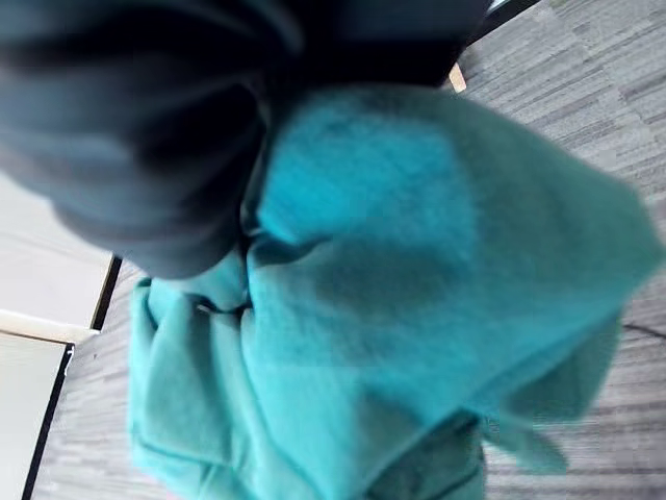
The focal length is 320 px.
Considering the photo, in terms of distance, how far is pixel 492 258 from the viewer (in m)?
0.070

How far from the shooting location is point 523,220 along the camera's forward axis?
0.228 ft

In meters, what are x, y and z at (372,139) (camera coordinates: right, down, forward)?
(0.010, -0.028, 0.071)

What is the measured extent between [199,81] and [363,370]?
6.9 cm

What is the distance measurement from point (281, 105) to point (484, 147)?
0.045 m

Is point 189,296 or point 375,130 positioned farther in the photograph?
point 189,296

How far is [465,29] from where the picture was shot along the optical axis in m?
0.068

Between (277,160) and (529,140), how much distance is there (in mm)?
56

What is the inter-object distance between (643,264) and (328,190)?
71mm

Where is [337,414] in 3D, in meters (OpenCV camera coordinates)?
(0.003, 0.035, 0.079)

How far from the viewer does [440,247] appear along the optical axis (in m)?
0.073

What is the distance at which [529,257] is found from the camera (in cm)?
7.0

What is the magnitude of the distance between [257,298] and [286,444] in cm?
4.0

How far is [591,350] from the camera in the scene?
0.081 metres

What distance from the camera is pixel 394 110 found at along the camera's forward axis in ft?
0.229

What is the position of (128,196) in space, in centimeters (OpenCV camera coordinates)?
(-4.5, -1.7, 7.5)

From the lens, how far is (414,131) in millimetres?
69

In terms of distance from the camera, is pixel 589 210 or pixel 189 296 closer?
pixel 589 210

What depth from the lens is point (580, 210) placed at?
71mm

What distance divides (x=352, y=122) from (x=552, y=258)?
0.052 m
